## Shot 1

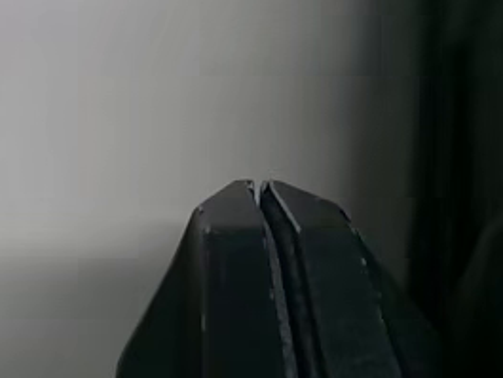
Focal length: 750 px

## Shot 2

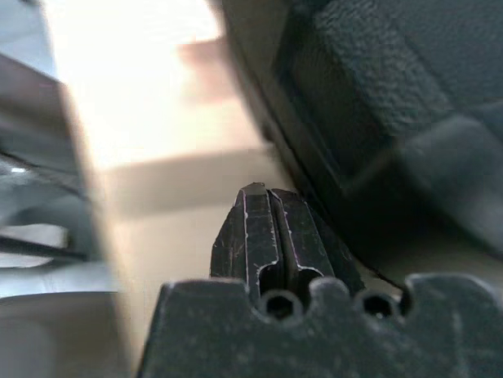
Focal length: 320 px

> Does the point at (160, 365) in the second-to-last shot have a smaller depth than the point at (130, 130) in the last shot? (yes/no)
yes
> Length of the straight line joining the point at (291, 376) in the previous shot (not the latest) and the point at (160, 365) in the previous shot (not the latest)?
0.011 m
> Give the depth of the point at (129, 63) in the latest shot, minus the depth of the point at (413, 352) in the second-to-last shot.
0.069 m
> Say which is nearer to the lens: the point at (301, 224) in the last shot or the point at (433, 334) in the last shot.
the point at (433, 334) in the last shot
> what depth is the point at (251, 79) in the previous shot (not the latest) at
0.119 m
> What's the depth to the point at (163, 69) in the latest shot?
0.135 m
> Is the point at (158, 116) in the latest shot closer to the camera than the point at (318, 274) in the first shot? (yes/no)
no
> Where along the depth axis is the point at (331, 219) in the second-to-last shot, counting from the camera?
0.076 m
